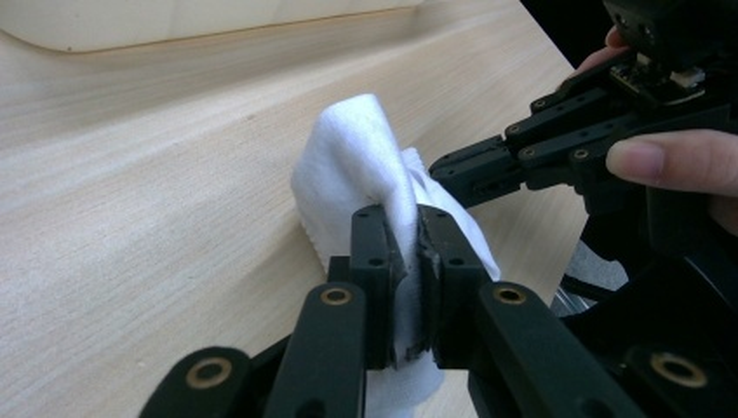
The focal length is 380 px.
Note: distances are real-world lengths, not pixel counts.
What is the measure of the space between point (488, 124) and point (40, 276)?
0.280m

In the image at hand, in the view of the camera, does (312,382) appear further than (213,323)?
No

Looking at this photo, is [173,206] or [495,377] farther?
[173,206]

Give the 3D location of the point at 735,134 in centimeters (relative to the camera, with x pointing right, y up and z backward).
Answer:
(13.4, 2.7, -13.7)

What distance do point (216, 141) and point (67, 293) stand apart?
0.079 meters

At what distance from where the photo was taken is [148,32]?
15.5 cm

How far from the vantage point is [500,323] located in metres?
0.061

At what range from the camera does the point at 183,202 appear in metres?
0.145

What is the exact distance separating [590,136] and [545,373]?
14.2 centimetres

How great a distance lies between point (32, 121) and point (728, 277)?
47.7cm

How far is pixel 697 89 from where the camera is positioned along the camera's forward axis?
14.2 centimetres

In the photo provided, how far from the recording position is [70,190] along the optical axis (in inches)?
4.97

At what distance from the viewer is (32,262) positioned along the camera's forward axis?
113 millimetres

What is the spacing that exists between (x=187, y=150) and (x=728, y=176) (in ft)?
0.669

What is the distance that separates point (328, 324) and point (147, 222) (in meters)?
0.104

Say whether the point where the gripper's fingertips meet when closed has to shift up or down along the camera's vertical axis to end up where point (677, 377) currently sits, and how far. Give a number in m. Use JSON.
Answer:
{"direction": "down", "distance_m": 0.017}

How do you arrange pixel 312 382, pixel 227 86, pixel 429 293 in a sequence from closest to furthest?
1. pixel 312 382
2. pixel 429 293
3. pixel 227 86

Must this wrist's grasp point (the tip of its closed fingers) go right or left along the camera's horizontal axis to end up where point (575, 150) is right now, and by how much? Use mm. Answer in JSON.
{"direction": "right", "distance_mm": 78}

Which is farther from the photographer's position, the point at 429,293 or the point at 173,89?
the point at 173,89

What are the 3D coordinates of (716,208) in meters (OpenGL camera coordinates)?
(0.165, 0.000, -0.177)

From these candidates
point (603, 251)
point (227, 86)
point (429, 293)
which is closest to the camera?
point (429, 293)

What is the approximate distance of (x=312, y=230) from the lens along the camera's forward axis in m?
0.148

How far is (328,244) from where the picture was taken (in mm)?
139

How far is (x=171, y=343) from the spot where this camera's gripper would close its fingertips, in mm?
84

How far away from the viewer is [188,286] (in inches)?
5.23

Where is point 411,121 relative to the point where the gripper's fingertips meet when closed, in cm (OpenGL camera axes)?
(1.8, 6.3, -13.3)

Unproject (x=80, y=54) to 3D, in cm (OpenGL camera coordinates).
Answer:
(-11.3, 6.1, -14.8)
